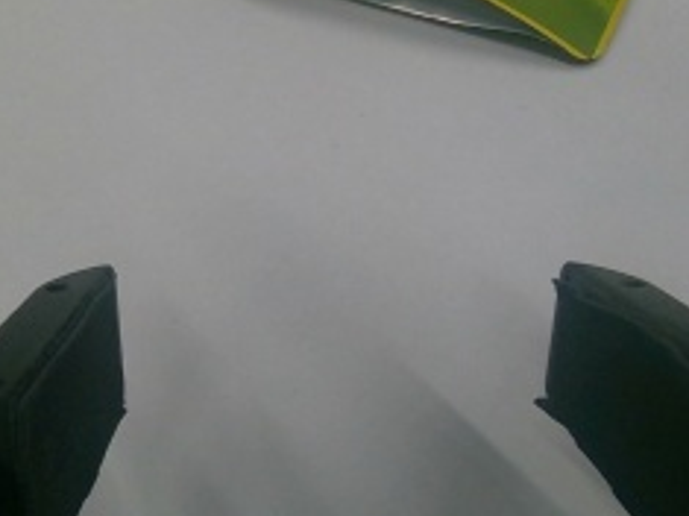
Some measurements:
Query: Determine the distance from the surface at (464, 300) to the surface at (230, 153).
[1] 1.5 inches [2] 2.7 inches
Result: 2
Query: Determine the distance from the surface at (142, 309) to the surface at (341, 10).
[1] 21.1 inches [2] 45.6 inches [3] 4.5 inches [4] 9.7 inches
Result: 3
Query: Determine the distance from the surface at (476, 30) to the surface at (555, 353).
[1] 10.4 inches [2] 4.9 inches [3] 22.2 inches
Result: 2
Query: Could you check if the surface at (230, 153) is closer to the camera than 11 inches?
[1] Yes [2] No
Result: 1
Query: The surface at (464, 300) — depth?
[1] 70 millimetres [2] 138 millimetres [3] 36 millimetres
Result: 2
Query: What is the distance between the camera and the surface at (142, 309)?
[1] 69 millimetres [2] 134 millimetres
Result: 2
